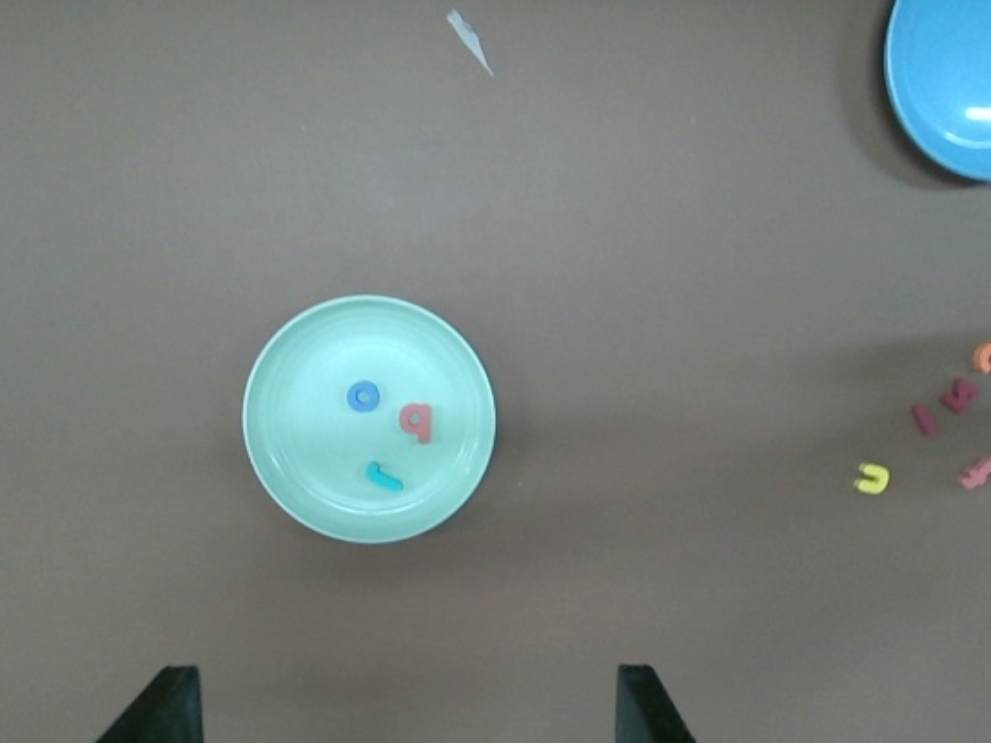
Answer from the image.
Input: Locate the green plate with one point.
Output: column 302, row 418
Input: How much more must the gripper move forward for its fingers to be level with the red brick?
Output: I don't see a red brick.
